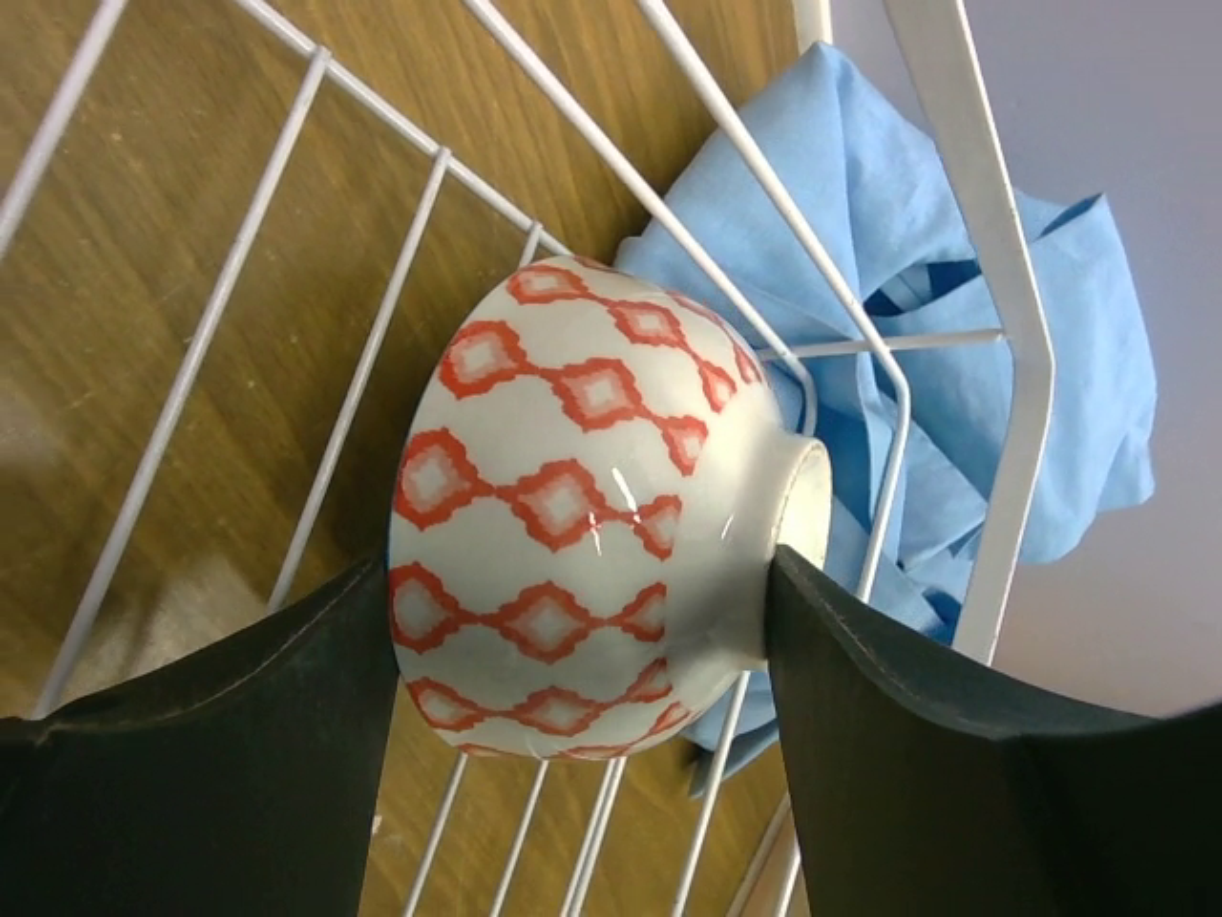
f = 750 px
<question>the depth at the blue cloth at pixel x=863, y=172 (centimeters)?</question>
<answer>It's 22.9 centimeters away.</answer>
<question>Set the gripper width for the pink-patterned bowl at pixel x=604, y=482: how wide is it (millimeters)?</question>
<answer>Around 66 millimeters across.</answer>
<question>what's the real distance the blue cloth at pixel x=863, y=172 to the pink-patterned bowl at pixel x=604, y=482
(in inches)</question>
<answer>Estimated: 6.4 inches.</answer>
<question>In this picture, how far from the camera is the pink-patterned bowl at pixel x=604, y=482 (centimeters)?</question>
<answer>I'd say 12.2 centimeters.</answer>
